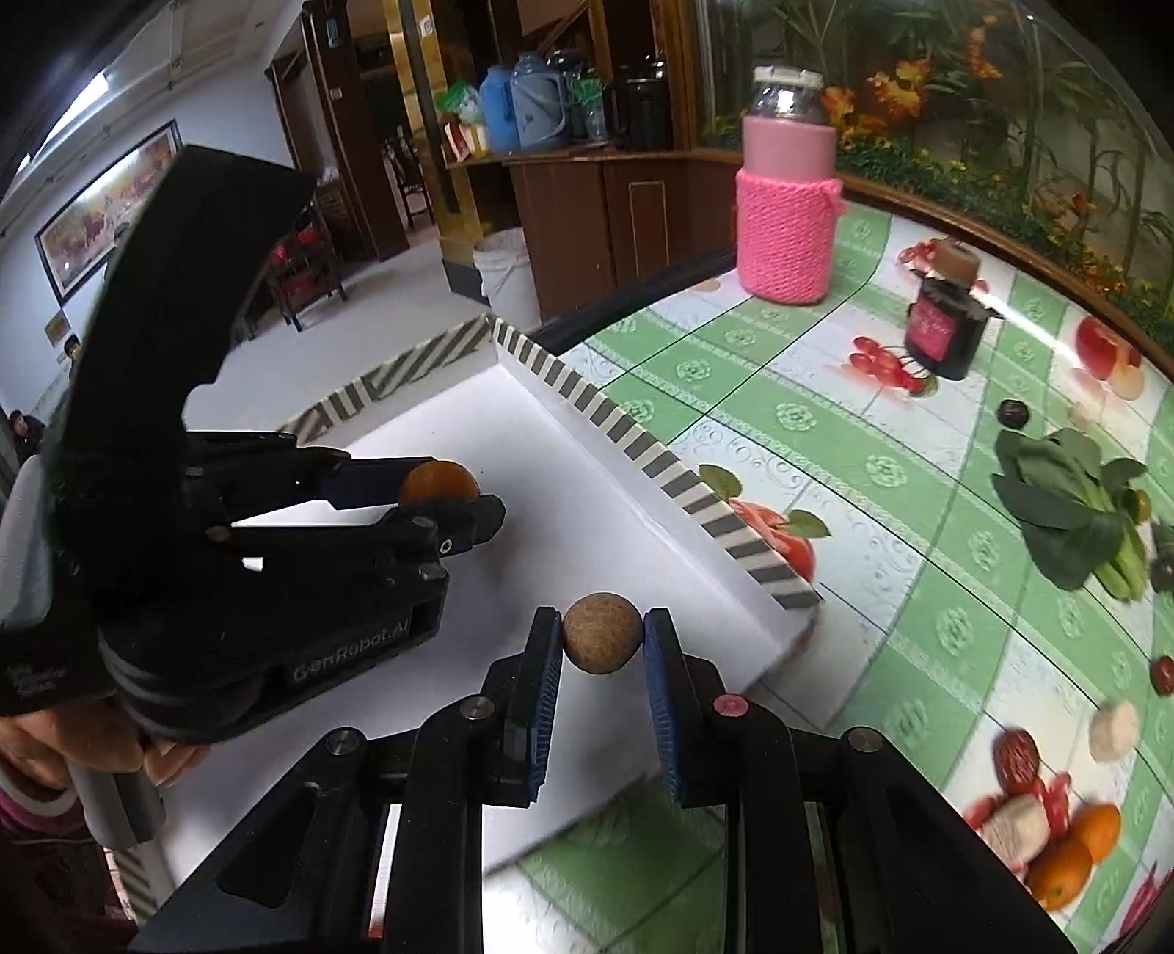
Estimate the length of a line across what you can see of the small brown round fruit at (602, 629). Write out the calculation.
Actual span ≈ 2.2 cm
Opposite edges: (602, 592), (602, 675)
Span in the image = 675 - 592 = 83 px
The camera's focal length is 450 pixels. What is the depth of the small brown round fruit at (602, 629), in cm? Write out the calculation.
Distance = focal length · actual span / span in the image = 450 · 2.2 / 83 = 11.9 cm
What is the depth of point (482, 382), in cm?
24.6
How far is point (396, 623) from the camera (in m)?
0.09
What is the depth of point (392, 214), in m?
2.71
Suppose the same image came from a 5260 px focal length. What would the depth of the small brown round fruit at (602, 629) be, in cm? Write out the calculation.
Distance = focal length · actual span / span in the image = 5260 · 2.2 / 83 = 139.4 cm
